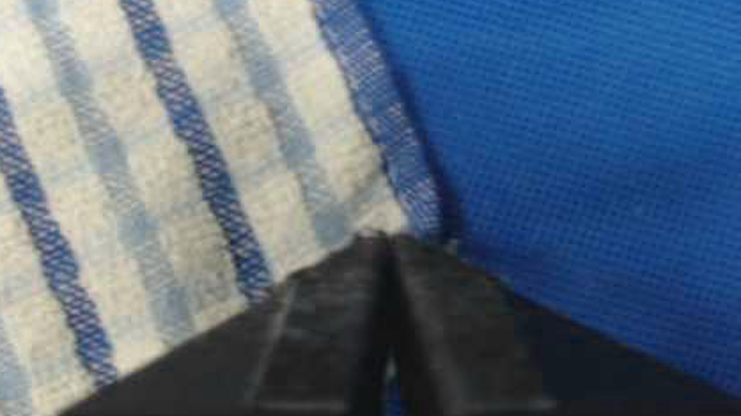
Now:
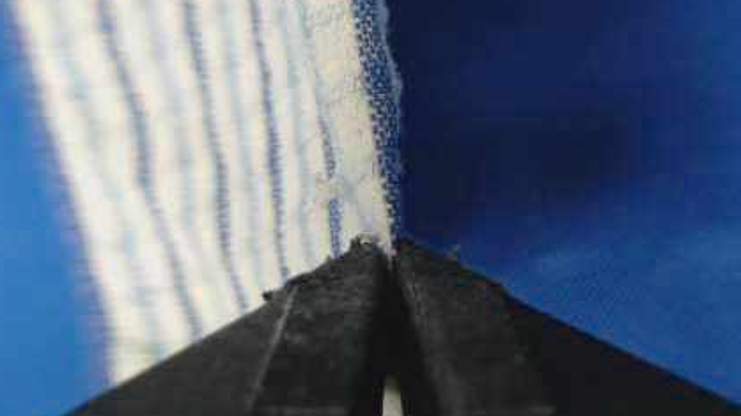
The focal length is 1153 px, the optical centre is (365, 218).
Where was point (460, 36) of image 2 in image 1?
out of view
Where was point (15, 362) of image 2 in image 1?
out of view
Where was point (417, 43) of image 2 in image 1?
out of view
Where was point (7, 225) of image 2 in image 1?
out of view
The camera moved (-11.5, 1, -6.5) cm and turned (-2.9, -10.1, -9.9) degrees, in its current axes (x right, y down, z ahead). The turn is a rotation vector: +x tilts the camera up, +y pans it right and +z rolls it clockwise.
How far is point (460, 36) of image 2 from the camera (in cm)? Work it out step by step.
Same point in image 1: out of view, so can't triangulate
Estimated depth ≈ 27.1 cm
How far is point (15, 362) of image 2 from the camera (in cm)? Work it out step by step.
Same point in image 1: out of view, so can't triangulate
Estimated depth ≈ 28.4 cm
